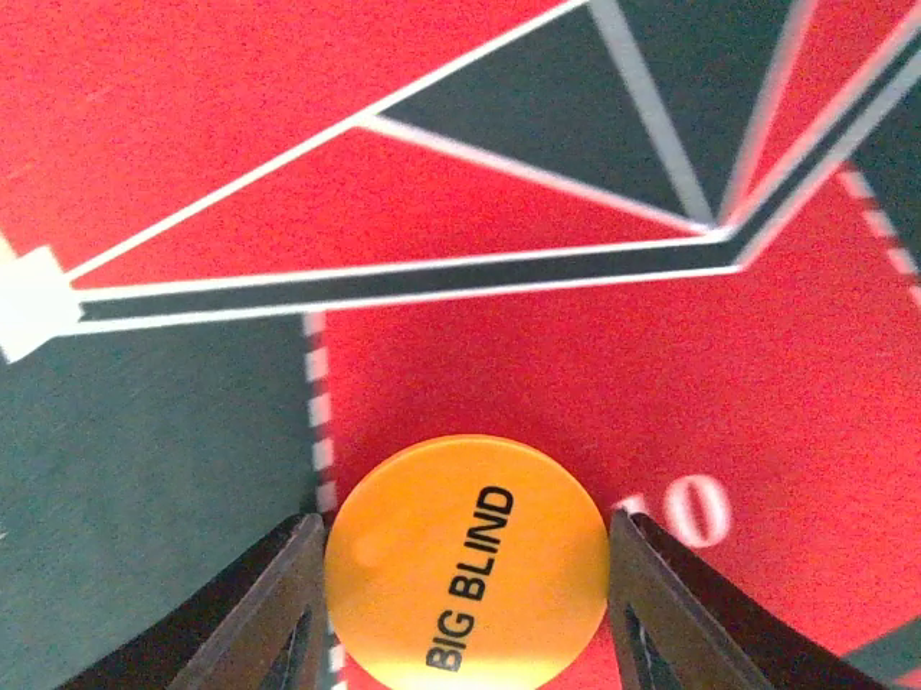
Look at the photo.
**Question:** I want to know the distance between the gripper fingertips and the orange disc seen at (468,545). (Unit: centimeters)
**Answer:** 0.5 centimeters.

